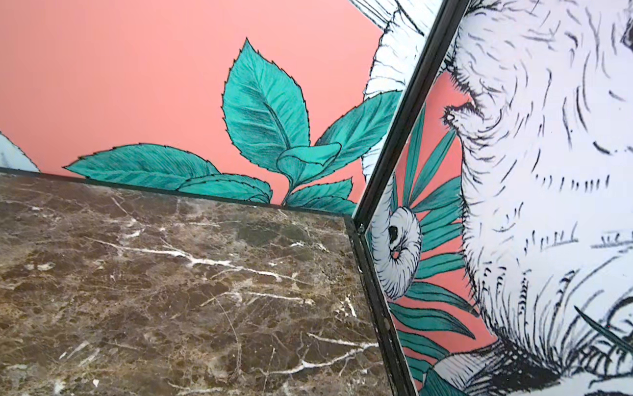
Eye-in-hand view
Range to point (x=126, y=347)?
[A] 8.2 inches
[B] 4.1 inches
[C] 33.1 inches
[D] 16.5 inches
[D] 16.5 inches
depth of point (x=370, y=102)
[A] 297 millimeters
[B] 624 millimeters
[B] 624 millimeters
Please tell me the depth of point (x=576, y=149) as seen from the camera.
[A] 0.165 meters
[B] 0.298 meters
[B] 0.298 meters
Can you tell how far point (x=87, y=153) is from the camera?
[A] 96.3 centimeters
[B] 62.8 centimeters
[B] 62.8 centimeters
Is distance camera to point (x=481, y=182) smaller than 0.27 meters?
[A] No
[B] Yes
[A] No
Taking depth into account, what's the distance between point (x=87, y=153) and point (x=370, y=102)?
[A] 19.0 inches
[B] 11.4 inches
[A] 19.0 inches
